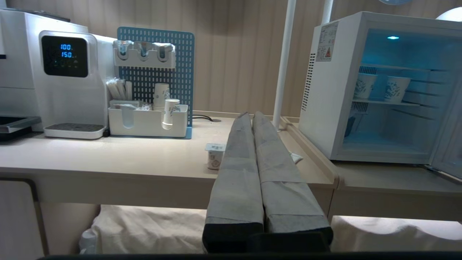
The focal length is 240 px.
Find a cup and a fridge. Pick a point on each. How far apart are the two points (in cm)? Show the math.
Cup: pixel (398, 82), depth: about 81.9 cm
Fridge: pixel (388, 121), depth: about 96.9 cm
Gap in the image plane: about 14.4 cm
Depth gap = 96.9 - 81.9 = 15.0 cm
Distance = sqrt(gap in the image plane^2 + depth gap^2) = sqrt(14.4^2 + 15.0^2) = 20.8 cm
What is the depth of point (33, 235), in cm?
65.7
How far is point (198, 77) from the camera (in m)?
1.233
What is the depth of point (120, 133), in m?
0.870
